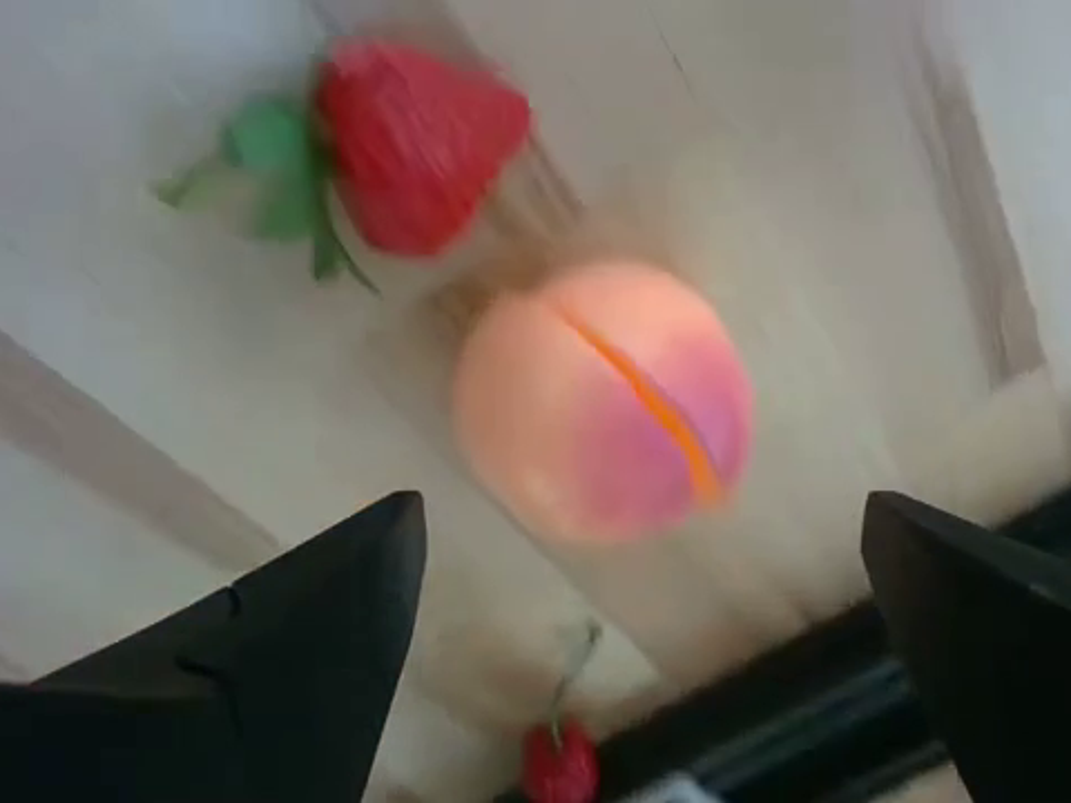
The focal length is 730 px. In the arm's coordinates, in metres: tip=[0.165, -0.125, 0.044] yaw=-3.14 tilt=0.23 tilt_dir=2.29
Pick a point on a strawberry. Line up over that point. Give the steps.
Strawberry: pixel (411, 137)
Spot straight below the gripper: (649, 472)
Error right in the image ≈ -0.033 m
Error up in the image ≈ 0.051 m
Image right, in the arm's axes = (cos(yaw), sin(yaw)) = (cos(-3.14), sin(-3.14)) = (-1.000, -0.002)
Image up, in the arm's axes = (-sin(yaw), cos(yaw)) = (0.002, -1.000)
Move = error right · image right + error up · image up = -0.033 · (-1.000, -0.002) + 0.051 · (0.002, -1.000) = (0.033, -0.051) m
Goal = tip + move = (0.165, -0.125) + (0.033, -0.051) = (0.198, -0.176) m
Length of the move = √(0.033² + (-0.051)²) = 0.061 m
Already lined up (within 0.02 m)? 0.061 ≥ 0.02, so no
